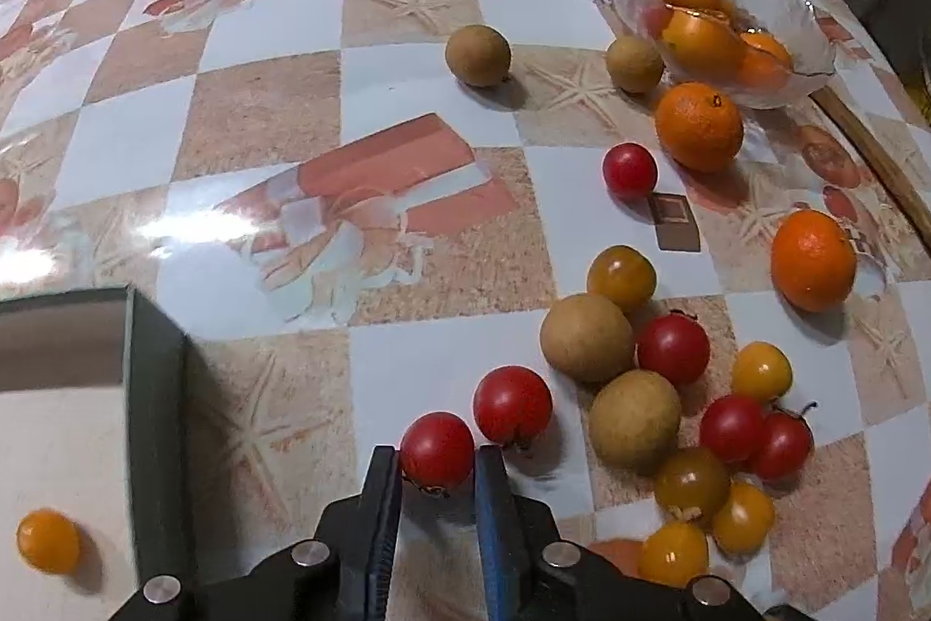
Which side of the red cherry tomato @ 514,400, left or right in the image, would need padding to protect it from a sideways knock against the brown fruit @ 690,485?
right

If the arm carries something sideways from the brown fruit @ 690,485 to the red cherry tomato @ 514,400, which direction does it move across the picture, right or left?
left

